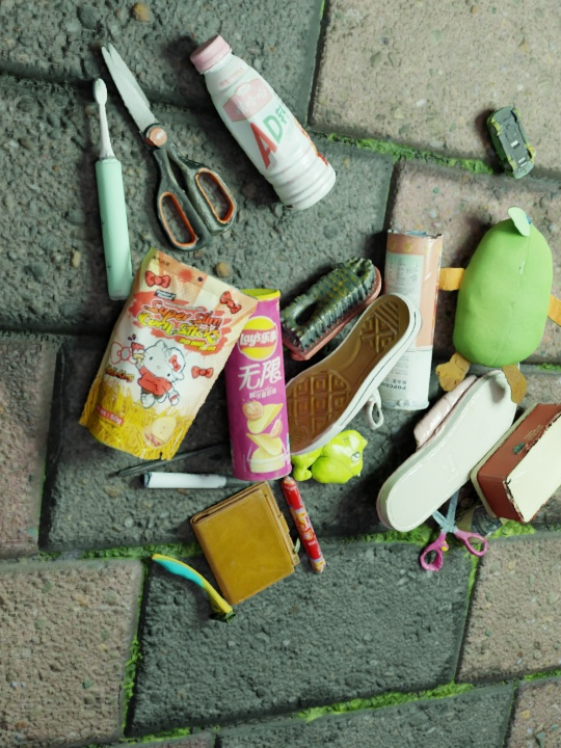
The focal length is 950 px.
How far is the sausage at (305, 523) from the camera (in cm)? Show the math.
Edges: (286, 476), (320, 572)
Physical size across the view ≈ 12.8 cm
Size in pixels = sqrt((320 - 286)^2 + (572 - 476)^2) = 102 px
Distance from the camera = focal length * physical size / size in pixels = 950 * 12.8 / 102 = 119.2 cm
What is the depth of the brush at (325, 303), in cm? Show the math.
Edges: (284, 345), (374, 265)
Physical size across the view ≈ 14.3 cm
Size in pixels = sqrt((374 - 284)^2 + (345 - 265)^2) = 120 px
Distance from the camera = focal length * physical size / size in pixels = 950 * 14.3 / 120 = 113.2 cm
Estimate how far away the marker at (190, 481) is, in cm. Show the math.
Edges: (142, 481), (248, 482)
Physical size across the view ≈ 12.3 cm
Size in pixels = sqrt((248 - 142)^2 + (482 - 481)^2) = 106 px
Distance from the camera = focal length * physical size / size in pixels = 950 * 12.3 / 106 = 110.2 cm
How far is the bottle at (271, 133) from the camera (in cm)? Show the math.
Edges: (202, 45), (319, 200)
Physical size across the view ≈ 20.9 cm
Size in pixels = sqrt((319 - 202)^2 + (200 - 45)^2) = 194 px
Distance from the camera = focal length * physical size / size in pixels = 950 * 20.9 / 194 = 102.3 cm
